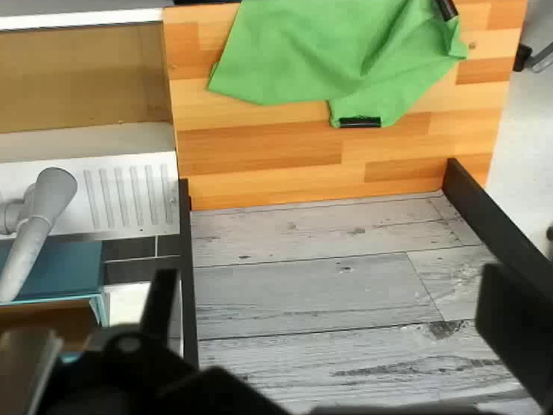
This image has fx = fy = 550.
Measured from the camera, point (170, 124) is 71.7 cm away.
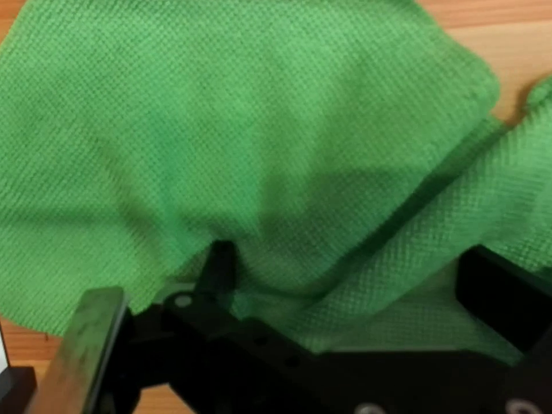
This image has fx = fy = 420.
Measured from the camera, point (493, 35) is 13.8 cm away.
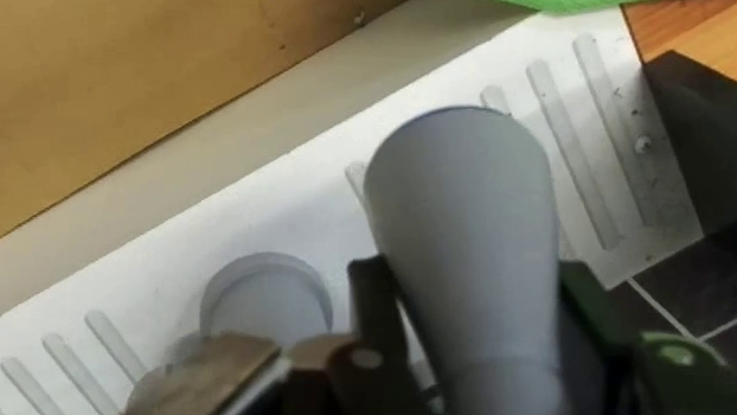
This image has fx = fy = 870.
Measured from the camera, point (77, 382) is 33.3 cm away.
